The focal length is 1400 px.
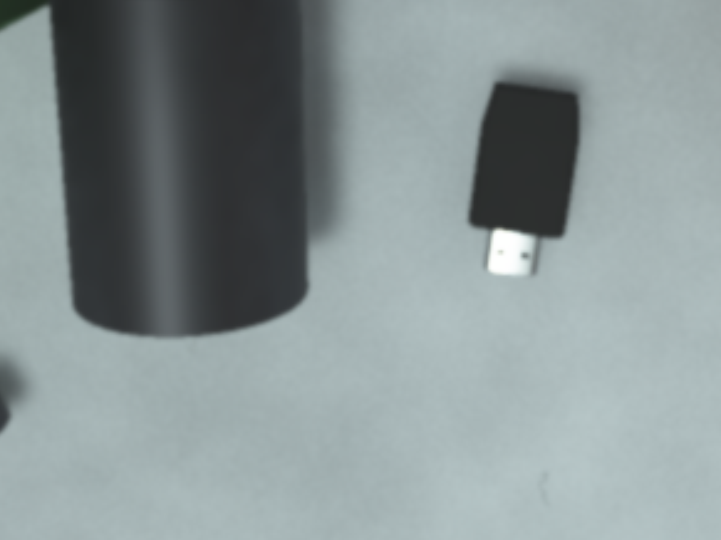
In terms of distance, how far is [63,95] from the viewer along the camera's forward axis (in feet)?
0.614

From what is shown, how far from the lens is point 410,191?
0.213m

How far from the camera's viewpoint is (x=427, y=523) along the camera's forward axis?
0.232m

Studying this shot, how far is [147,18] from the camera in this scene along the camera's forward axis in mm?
176

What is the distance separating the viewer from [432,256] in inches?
8.51

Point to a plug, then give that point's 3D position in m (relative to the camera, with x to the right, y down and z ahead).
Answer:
(524,174), at (0.024, -0.014, 0.203)

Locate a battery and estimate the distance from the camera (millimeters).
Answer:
(179, 87), 179 millimeters

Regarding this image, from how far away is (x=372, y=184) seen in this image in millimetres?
214

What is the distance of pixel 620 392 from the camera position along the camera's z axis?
0.720 ft
